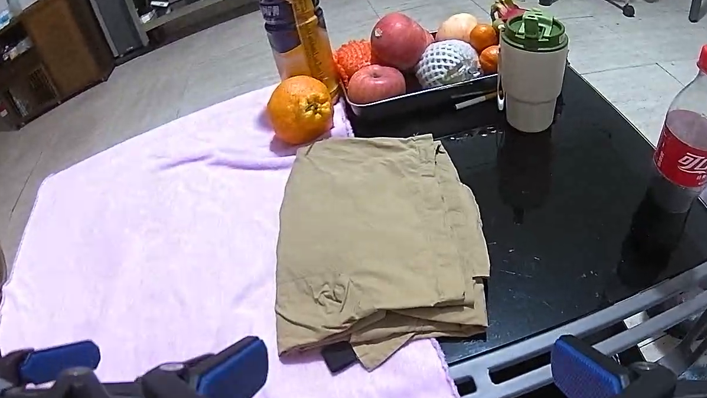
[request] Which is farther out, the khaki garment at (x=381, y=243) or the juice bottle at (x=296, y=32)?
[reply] juice bottle
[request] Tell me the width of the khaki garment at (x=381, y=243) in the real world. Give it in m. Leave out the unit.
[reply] 0.220
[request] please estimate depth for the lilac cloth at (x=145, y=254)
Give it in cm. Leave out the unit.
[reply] 51.7
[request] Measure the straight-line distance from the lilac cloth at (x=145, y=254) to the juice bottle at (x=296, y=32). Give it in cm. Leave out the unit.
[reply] 37.3
